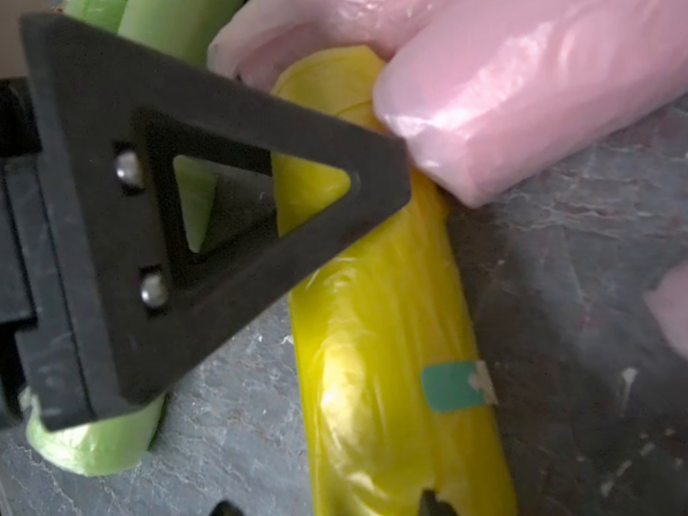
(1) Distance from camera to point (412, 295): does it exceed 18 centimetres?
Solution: No.
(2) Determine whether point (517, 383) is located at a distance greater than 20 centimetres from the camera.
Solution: No.
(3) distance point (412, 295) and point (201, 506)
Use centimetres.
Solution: Approximately 14 centimetres.
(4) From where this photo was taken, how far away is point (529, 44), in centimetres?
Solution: Approximately 9 centimetres.
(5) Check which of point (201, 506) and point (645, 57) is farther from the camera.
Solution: Point (201, 506).
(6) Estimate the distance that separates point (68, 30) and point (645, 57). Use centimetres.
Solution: Approximately 10 centimetres.
